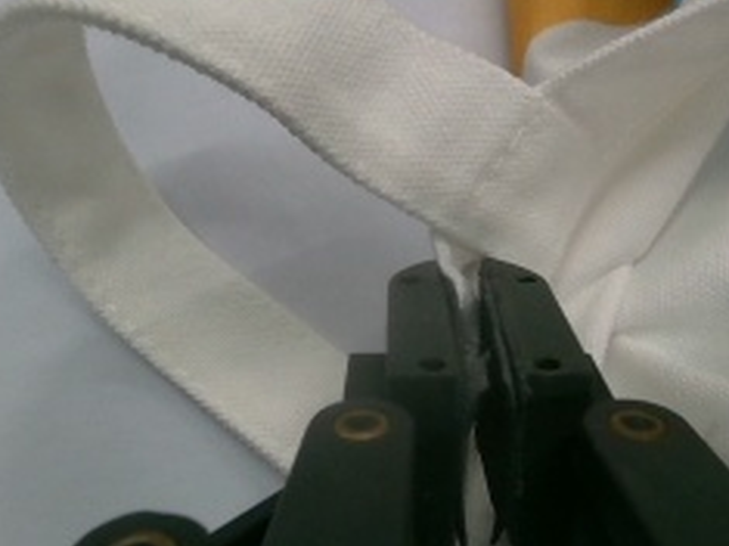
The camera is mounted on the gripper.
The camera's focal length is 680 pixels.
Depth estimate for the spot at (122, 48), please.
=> Around 157 mm.
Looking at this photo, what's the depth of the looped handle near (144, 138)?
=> Around 147 mm.
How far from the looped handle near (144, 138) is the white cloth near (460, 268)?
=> Around 85 mm.
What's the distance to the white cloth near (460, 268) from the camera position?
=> Around 94 mm.
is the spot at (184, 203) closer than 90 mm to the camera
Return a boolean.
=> False
